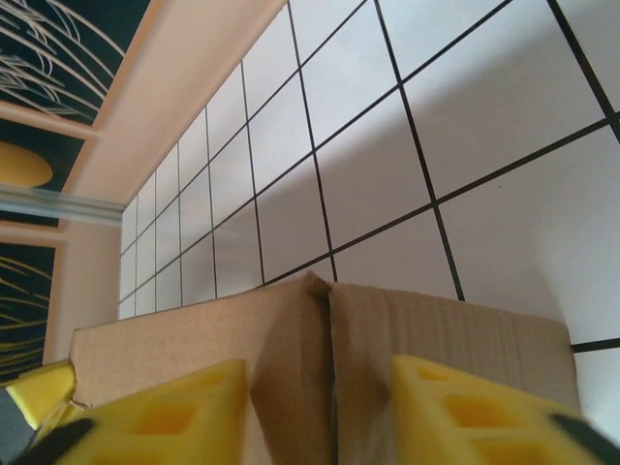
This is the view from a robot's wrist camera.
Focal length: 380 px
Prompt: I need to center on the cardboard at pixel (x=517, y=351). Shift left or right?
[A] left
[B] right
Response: B

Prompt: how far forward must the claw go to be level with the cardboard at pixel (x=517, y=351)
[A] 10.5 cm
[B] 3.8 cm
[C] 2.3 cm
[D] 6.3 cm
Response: B

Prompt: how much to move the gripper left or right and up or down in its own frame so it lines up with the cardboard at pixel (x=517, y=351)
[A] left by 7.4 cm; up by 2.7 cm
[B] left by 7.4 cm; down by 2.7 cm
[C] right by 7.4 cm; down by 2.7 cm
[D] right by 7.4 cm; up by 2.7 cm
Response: C

